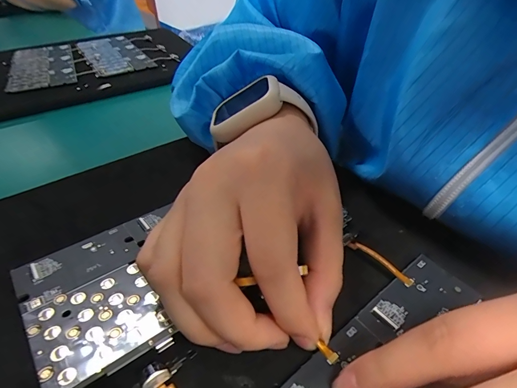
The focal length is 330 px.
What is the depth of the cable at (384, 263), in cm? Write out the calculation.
Opposite edges: (344, 237), (413, 284)
Real span ≈ 4.3 cm
Span in pixels = √((413 − 344)² + (284 − 237)²) = 83 px
Depth = focal length × real span / span in pixels = 330 × 4.3 / 83 = 17.1 cm
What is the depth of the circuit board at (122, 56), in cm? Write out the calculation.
Opposite edges: (77, 43), (157, 66)
Real span ≈ 12.8 cm
Span in pixels = √((157 − 77)² + (66 − 43)²) = 83 px
Depth = focal length × real span / span in pixels = 330 × 12.8 / 83 = 50.9 cm
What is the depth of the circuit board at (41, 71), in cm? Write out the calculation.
Opposite edges: (8, 74), (74, 64)
Real span ≈ 9.5 cm
Span in pixels = √((74 − 8)² + (74 − 64)²) = 67 px
Depth = focal length × real span / span in pixels = 330 × 9.5 / 67 = 46.8 cm
